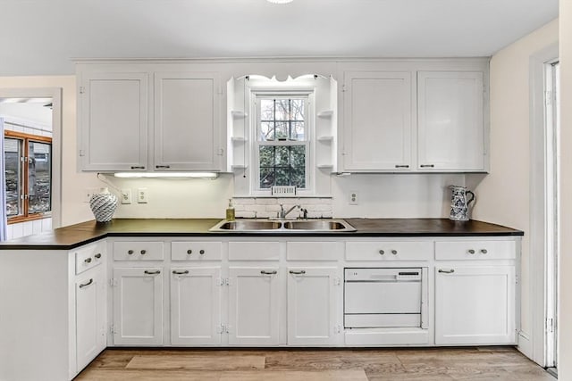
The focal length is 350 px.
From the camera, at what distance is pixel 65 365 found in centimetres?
205

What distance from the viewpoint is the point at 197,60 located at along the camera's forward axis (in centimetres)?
286

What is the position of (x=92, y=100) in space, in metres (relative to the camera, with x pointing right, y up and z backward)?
(-1.59, 0.74, -2.85)

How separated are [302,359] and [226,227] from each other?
1.14m

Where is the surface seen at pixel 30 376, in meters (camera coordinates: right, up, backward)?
(-1.50, -1.10, -2.04)

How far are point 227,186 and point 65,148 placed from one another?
1.60 meters

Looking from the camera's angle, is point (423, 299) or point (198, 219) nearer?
point (423, 299)

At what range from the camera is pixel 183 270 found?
8.13 feet

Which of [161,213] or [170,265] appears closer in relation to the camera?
[170,265]

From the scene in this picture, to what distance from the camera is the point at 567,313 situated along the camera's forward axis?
3.10 ft

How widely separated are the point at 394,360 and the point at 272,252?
1.12m

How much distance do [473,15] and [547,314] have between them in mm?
2048

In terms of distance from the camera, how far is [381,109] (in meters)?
2.86

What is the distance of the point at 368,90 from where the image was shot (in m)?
2.86

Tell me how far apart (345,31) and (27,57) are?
2.62m

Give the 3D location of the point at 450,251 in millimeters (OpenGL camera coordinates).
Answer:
(1190, -438, -2496)

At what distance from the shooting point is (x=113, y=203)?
298cm

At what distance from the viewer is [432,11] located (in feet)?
6.93

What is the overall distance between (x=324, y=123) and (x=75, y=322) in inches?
94.8

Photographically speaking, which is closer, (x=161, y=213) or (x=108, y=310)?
(x=108, y=310)

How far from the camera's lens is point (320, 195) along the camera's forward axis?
3.18 meters
